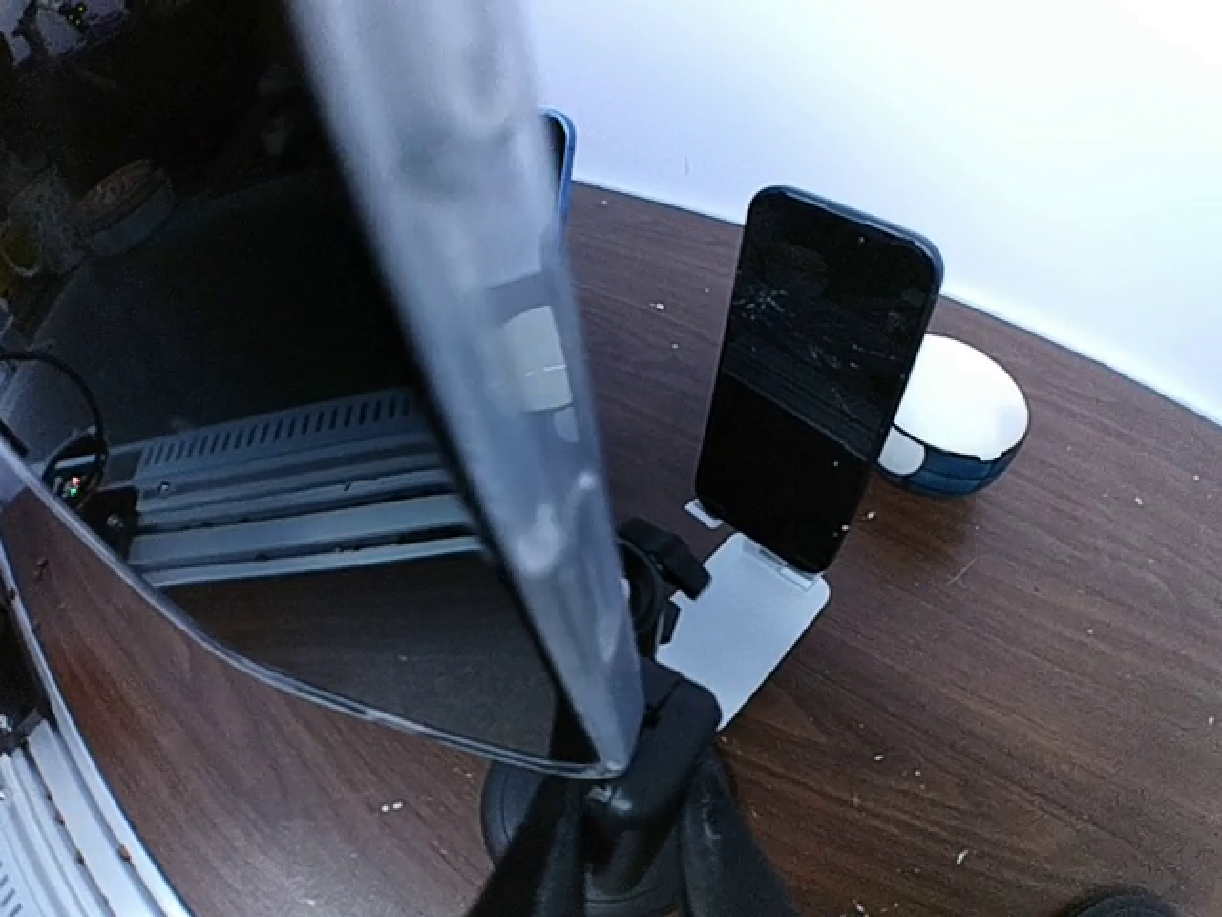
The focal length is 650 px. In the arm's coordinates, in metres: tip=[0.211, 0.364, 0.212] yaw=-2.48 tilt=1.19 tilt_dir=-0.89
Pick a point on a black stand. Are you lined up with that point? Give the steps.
Black stand: pixel (646, 841)
Spot straight below the gripper: (656, 904)
Offset right in the picture ≈ 0.003 m
Offset up in the picture ≈ -0.010 m (measured in the arm's xy plane; from this camera angle, the point appears above the landing spot)
Picture right, in the arm's axes = (cos(yaw), sin(yaw)) = (cos(-2.48), sin(-2.48)) = (-0.789, -0.614)
Picture up, in the arm's axes = (-sin(yaw), cos(yaw)) = (0.614, -0.789)
Move = offset right × picture right + offset up × picture up = 0.003 × (-0.789, -0.614) + (-0.010) × (0.614, -0.789) = (-0.009, 0.006) m
Goal = tip + move = (0.211, 0.364) + (-0.009, 0.006) = (0.202, 0.370) m
Length of the move = √((-0.009)² + 0.006²) = 0.011 m
Lined up (within 0.02 m)? 0.011 < 0.02, so yes
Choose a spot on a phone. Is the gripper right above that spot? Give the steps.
Phone: pixel (833, 297)
Spot straight below the gripper: (656, 904)
Offset right in the picture ≈ 0.070 m
Offset up in the picture ≈ 0.155 m
Picture right, in the arm's axes = (cos(yaw), sin(yaw)) = (cos(-2.48), sin(-2.48)) = (-0.789, -0.614)
Picture up, in the arm's axes = (-sin(yaw), cos(yaw)) = (0.614, -0.789)
Move = offset right × picture right + offset up × picture up = 0.070 × (-0.789, -0.614) + 0.155 × (0.614, -0.789) = (0.040, -0.165) m
Goal = tip + move = (0.211, 0.364) + (0.040, -0.165) = (0.251, 0.199) m
Length of the move = √(0.040² + (-0.165)²) = 0.170 m
Lined up (within 0.02 m)? 0.170 ≥ 0.02, so no
